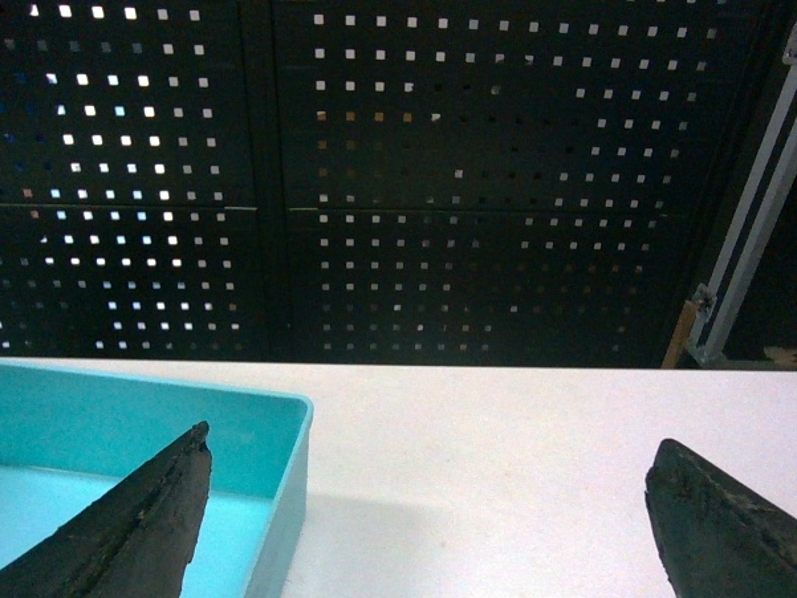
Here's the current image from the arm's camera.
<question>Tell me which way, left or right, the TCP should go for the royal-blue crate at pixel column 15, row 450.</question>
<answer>left</answer>
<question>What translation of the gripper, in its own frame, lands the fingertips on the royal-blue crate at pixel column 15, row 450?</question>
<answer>left: 29.8 cm, down: 21.8 cm, forward: 22.7 cm</answer>
